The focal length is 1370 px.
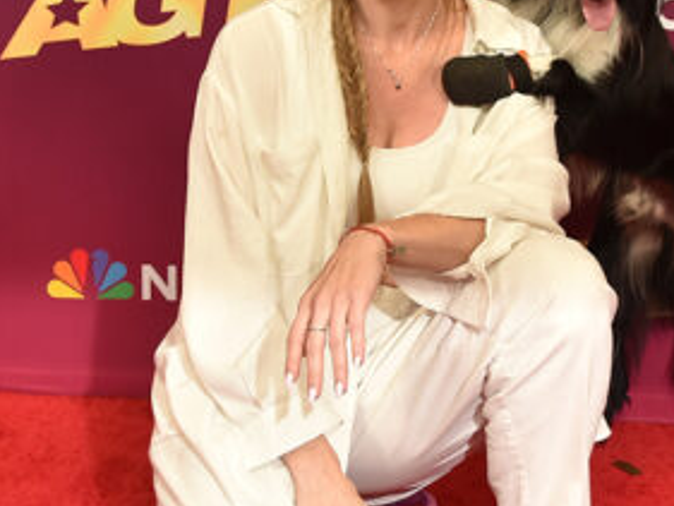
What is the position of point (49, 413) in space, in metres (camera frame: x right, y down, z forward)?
(-0.53, 0.30, 2.58)

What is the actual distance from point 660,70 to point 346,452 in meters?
0.87

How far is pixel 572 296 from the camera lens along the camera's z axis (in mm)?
1634

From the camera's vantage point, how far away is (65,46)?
251cm

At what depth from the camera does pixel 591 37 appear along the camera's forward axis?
2.08 meters

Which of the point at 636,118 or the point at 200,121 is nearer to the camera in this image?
the point at 200,121

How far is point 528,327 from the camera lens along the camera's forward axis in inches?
64.2

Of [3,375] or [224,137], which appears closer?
[224,137]

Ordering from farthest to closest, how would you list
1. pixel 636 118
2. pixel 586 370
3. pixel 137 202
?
1. pixel 137 202
2. pixel 636 118
3. pixel 586 370

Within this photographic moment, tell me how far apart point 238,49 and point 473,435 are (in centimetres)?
58

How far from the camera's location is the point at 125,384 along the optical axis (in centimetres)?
265

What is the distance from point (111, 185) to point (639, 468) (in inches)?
42.7

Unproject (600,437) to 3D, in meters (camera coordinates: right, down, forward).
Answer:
(0.44, 0.31, 2.25)

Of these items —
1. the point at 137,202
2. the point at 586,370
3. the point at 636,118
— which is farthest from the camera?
the point at 137,202

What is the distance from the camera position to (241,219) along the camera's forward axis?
1691 mm

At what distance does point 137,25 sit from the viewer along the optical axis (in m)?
2.47

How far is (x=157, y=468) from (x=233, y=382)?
0.16m

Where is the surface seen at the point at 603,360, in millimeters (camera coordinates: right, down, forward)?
(324, 131, 1651)

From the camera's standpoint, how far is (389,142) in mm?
1820

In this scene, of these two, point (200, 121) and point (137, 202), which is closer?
point (200, 121)

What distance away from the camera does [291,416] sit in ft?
5.40

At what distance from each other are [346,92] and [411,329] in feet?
1.03

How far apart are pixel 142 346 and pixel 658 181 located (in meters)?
1.03
